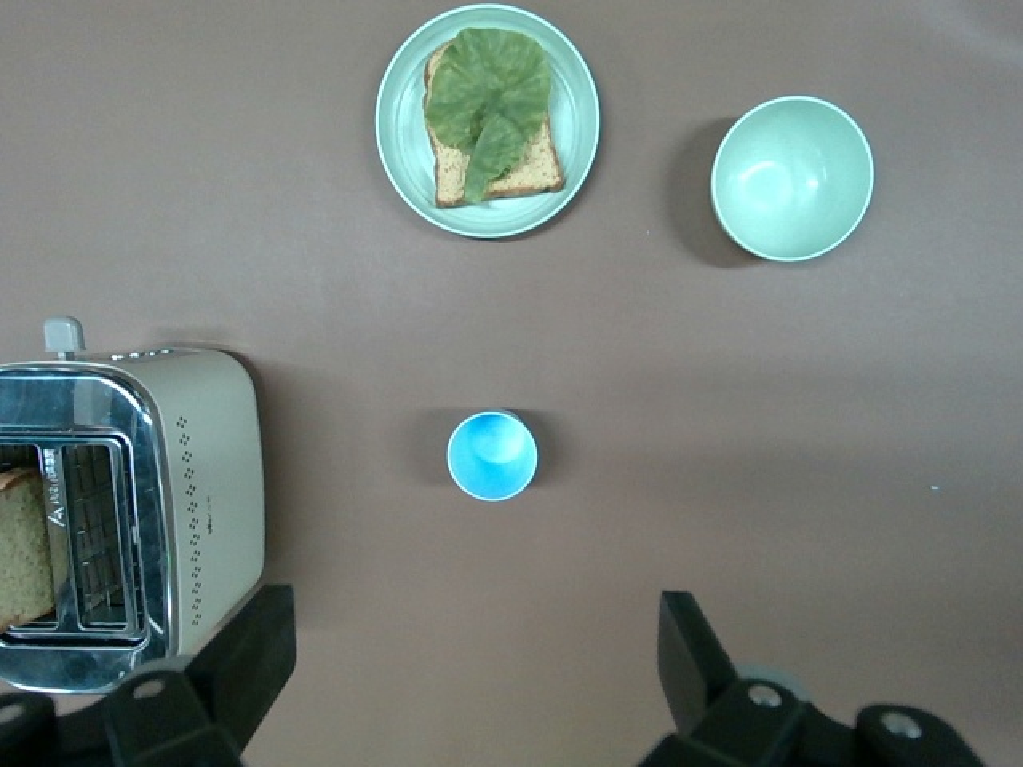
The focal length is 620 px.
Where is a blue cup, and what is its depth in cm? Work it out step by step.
Pixel: (491, 448)
Endpoints: (492, 411), (492, 500)
Size in pixels = 500 − 411 = 89 px
Physical size ≈ 8.4 cm
Depth = focal length × physical size / size in pixels = 620 × 8.4 / 89 = 58.5 cm
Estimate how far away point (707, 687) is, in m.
0.11
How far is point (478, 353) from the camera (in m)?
0.60
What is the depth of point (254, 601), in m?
0.14
